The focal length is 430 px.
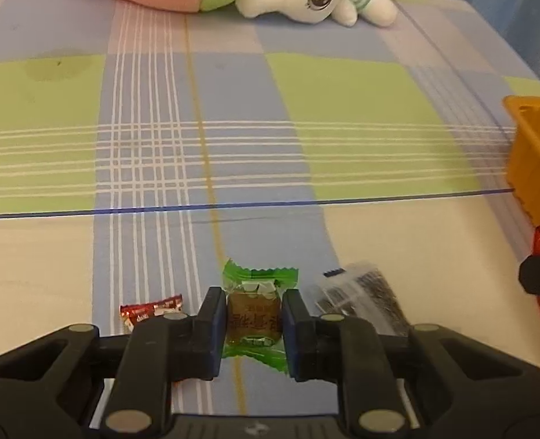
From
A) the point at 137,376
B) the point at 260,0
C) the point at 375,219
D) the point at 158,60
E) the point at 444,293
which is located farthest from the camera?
the point at 260,0

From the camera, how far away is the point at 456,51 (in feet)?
1.563

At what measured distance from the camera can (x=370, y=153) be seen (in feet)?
1.093

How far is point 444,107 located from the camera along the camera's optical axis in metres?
0.393

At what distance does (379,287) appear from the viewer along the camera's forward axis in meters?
0.241

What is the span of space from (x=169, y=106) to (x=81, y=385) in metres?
0.281

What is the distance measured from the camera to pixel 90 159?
283mm

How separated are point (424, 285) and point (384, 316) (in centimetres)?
5.7

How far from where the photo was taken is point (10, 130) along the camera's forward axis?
285mm

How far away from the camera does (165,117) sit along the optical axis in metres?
0.319

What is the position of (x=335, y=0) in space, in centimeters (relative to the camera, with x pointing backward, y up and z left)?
(-42.0, 23.3, -7.2)

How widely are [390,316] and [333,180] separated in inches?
4.57

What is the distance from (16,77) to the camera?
0.321 metres

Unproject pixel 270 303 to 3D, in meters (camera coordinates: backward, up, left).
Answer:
(-0.146, -0.029, 0.000)

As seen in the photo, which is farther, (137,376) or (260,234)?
(260,234)

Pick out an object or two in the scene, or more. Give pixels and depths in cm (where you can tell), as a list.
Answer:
- small red candy [151,310]
- green-wrapped candy [257,314]: 14.5 cm

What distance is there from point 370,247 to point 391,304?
0.053m
